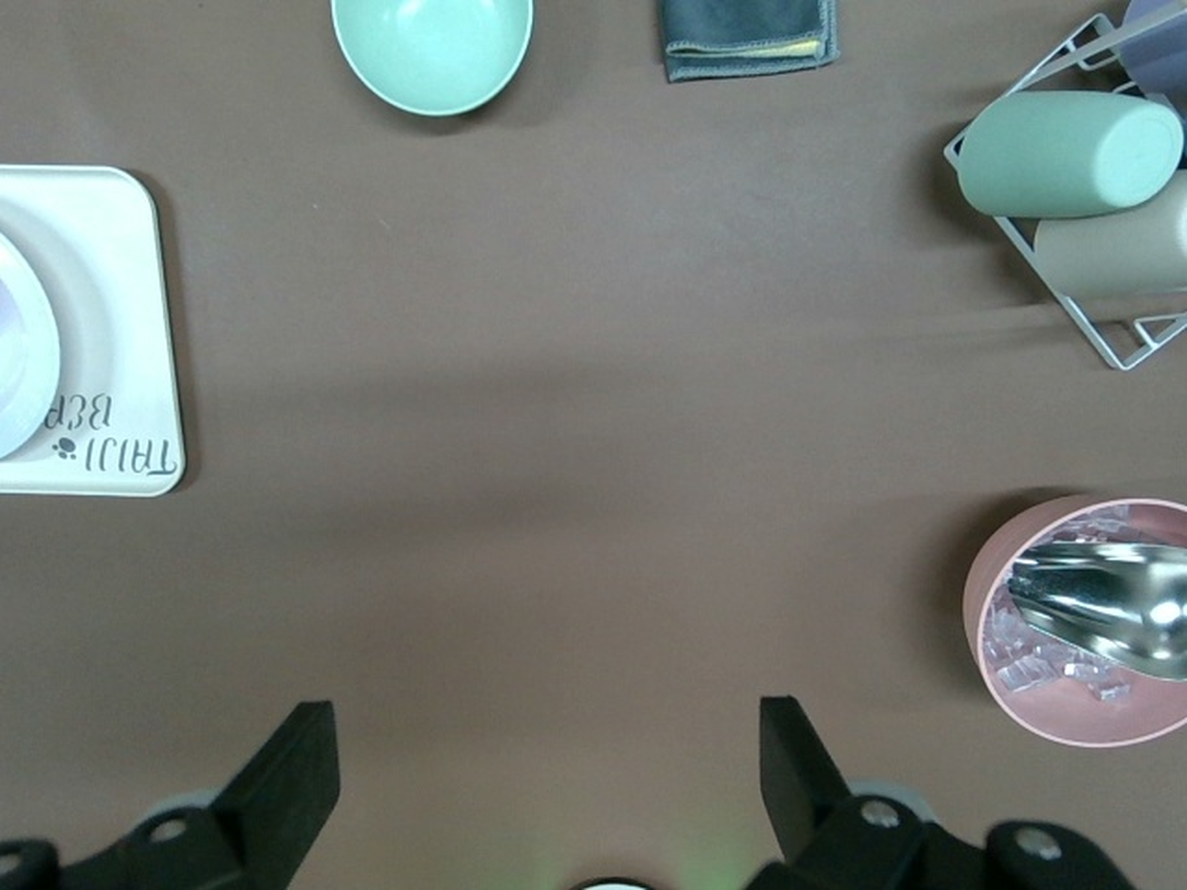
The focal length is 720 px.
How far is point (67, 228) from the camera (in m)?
0.570
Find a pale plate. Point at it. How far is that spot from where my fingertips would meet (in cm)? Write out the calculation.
Where the fingertips would meet: pixel (550, 709), depth ≈ 16.4 cm
Pale plate: pixel (80, 223), depth ≈ 56.9 cm
Forward = object depth - fingertip depth = 56.9 - 16.4 = 40.5 cm
Right of the fingertips ≈ -40.3 cm
Down from the fingertips ≈ -24.0 cm
Straight-line distance = sqrt(forward^2 + right^2 + down^2) = sqrt(40.5^2 + (-40.3)^2 + (-24.0)^2) = 62.0 cm
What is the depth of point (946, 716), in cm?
63.3
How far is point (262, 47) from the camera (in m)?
0.535
